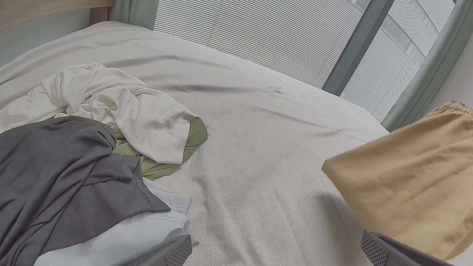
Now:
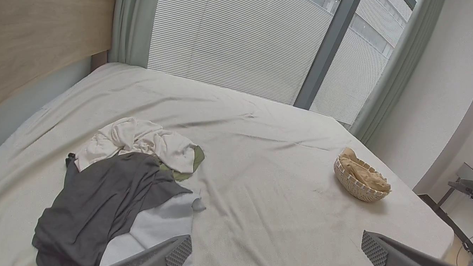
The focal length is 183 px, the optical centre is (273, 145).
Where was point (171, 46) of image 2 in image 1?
[184, 7]
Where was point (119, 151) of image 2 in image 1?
[55, 115]
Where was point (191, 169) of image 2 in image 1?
[178, 158]
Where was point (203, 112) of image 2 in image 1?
[215, 77]
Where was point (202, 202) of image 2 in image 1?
[190, 232]
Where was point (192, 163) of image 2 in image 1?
[182, 146]
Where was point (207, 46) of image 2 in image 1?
[226, 9]
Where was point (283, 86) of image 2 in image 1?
[312, 65]
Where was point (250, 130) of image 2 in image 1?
[279, 107]
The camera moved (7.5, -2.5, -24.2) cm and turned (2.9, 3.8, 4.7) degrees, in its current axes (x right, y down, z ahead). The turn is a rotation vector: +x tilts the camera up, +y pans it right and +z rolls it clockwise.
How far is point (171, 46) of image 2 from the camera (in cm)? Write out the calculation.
Same point in image 1: (184, 7)
Lens distortion: too large to triangulate
Estimated depth: about 109.4 cm
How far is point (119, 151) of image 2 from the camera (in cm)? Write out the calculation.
Same point in image 1: (55, 115)
Lens distortion: too large to triangulate
Estimated depth: about 37.6 cm
